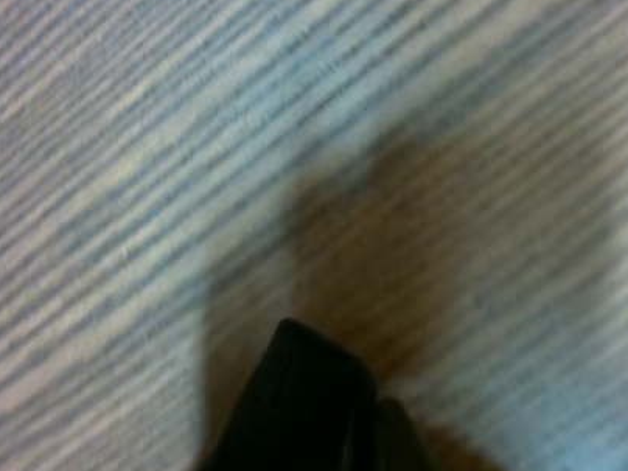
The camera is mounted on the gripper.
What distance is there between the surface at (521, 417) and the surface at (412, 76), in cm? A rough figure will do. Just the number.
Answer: 7
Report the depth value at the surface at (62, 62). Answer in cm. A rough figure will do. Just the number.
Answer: 11
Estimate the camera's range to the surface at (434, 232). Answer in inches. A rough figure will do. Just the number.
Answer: 4
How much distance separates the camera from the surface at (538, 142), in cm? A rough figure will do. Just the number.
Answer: 10
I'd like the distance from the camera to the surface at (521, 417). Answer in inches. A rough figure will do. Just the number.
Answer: 4
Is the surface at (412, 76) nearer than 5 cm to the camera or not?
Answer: no
